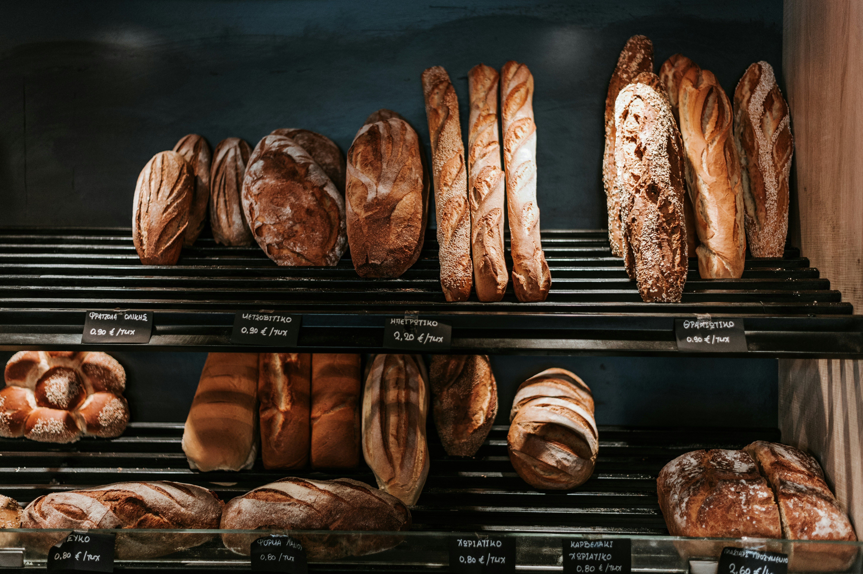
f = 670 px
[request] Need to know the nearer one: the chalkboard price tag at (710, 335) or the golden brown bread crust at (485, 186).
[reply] the chalkboard price tag
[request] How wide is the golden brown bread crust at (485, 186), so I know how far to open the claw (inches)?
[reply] approx. 2.6in
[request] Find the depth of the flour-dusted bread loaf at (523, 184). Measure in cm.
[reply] approx. 124.1cm
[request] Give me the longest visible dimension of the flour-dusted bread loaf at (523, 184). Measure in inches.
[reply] approx. 17.5in
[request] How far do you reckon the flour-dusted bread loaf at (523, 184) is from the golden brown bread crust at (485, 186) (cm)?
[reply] approx. 7.5cm
